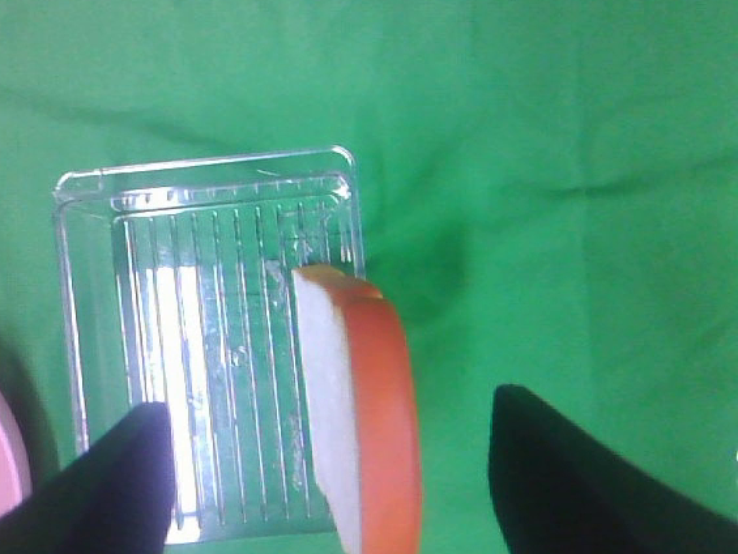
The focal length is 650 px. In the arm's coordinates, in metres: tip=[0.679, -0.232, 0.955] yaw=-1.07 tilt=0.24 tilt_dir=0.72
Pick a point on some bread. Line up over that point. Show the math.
Bread: pixel (353, 345)
Where the gripper would land: (329, 324)
Gap right in the picture ≈ 0.007 m
Gap up in the picture ≈ -0.003 m
Picture right, in the arm's axes = (cos(yaw), sin(yaw)) = (cos(-1.07), sin(-1.07)) = (0.480, -0.877)
Picture up, in the arm's axes = (-sin(yaw), cos(yaw)) = (0.877, 0.480)
Move = gap right · picture right + gap up · picture up = 0.007 · (0.480, -0.877) + (-0.003) · (0.877, 0.480) = (0.001, -0.008) m
Goal = tip + move = (0.679, -0.232) + (0.001, -0.008) = (0.680, -0.240) m
Length of the move = √(0.001² + (-0.008)²) = 0.008 m
Lined up before the move (within 0.02 m)? 0.008 < 0.02, so yes
